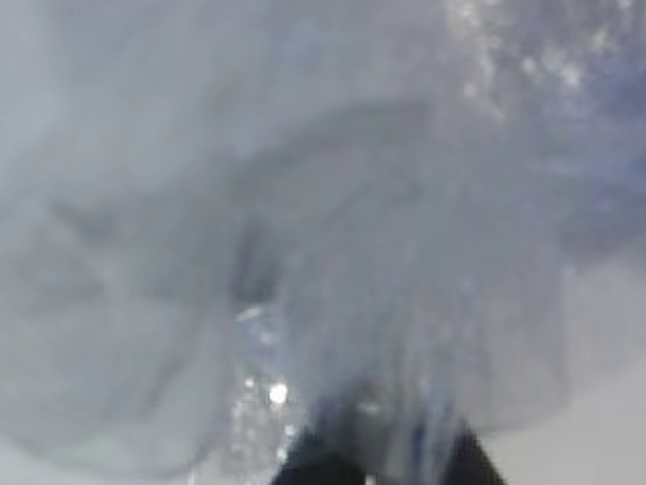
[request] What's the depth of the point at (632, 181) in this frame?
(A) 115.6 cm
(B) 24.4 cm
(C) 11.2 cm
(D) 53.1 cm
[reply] C
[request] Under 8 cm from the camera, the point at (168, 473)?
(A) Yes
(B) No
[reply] B
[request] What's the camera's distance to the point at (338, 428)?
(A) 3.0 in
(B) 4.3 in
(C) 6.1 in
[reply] B
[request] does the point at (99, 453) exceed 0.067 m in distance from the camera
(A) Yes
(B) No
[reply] A
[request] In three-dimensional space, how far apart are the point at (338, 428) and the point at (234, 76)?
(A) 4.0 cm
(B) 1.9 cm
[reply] A
